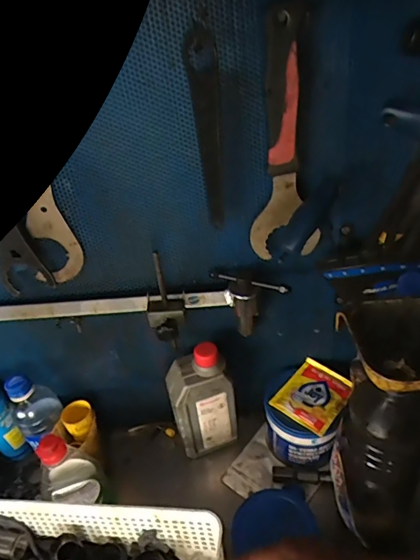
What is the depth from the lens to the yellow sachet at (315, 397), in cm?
58.4
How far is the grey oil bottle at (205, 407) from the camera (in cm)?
59.5
